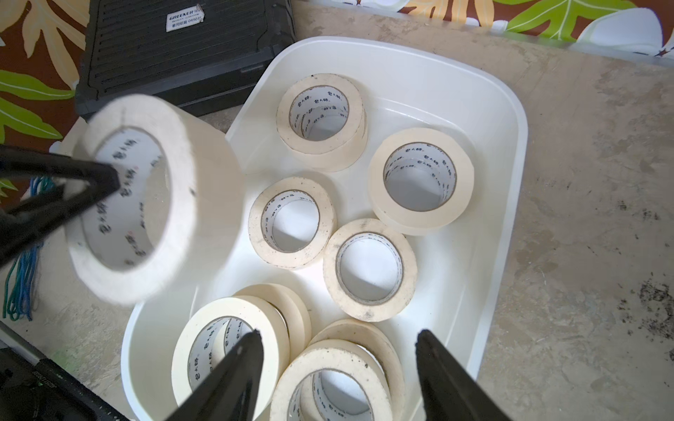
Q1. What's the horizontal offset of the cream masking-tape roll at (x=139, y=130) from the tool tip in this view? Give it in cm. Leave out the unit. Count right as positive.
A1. -11.7

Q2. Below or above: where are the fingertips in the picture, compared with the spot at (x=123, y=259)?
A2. below

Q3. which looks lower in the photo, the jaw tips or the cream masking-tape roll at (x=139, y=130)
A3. the jaw tips

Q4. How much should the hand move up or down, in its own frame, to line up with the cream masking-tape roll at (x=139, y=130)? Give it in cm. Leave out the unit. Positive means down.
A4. -6.5

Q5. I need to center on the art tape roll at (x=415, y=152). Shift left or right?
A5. right

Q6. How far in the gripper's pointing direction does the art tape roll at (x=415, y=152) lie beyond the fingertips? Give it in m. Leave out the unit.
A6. 0.235

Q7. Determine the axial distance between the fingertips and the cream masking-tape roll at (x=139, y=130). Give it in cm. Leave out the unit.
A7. 8.1

